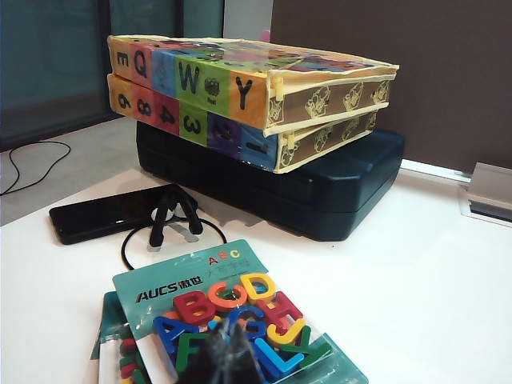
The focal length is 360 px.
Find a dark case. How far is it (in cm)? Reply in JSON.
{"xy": [303, 192], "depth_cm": 42.9}
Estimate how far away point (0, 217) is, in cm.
159.1
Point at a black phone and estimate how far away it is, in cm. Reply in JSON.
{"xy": [104, 214], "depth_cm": 43.2}
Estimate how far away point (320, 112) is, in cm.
41.9
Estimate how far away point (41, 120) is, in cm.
223.7
